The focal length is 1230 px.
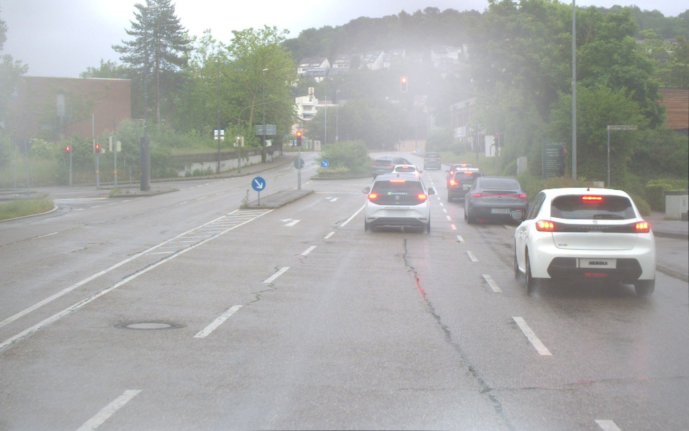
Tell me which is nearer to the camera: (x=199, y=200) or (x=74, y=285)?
(x=74, y=285)

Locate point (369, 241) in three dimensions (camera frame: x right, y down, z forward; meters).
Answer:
(0.60, 0.66, 26.91)

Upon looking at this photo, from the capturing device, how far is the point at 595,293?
1602 cm

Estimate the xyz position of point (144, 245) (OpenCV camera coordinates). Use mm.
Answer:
(-3965, 681, 24598)

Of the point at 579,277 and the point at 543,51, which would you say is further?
the point at 543,51

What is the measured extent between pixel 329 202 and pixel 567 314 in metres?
35.1

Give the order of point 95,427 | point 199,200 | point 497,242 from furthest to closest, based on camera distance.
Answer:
point 199,200 > point 497,242 > point 95,427

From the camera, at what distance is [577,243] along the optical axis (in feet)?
51.7

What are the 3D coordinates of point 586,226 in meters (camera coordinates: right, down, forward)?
(3.12, 0.20, 15.70)

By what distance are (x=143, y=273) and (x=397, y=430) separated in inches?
452

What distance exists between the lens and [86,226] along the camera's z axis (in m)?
31.5

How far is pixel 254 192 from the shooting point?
4778 centimetres

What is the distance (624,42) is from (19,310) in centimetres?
4791

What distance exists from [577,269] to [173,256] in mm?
8643

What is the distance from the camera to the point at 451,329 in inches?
494

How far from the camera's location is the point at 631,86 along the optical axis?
56820mm

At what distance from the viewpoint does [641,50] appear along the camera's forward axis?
2257 inches

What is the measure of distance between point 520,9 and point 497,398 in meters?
53.2

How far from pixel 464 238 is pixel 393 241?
2.48 meters

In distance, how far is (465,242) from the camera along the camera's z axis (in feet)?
89.9

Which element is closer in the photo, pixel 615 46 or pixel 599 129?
pixel 599 129

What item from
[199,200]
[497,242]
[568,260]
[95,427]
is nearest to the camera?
[95,427]

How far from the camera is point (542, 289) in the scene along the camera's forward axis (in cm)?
1588
